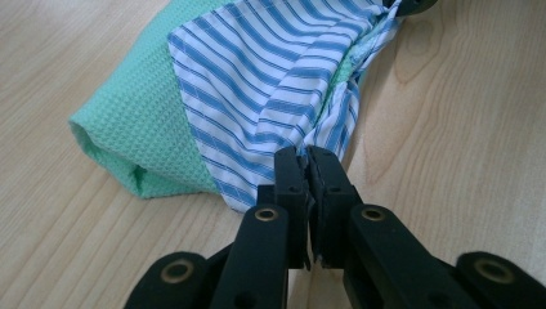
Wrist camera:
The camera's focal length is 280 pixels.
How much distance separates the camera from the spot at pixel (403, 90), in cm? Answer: about 14.0 centimeters
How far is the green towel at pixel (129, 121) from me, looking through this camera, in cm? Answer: about 12.2 centimeters
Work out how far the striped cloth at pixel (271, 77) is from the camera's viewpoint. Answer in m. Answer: about 0.138 meters
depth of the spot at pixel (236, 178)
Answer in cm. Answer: about 10.9 centimeters
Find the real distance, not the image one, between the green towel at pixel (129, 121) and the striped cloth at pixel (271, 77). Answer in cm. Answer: about 6.8 centimeters
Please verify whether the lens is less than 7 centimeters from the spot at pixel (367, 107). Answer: no
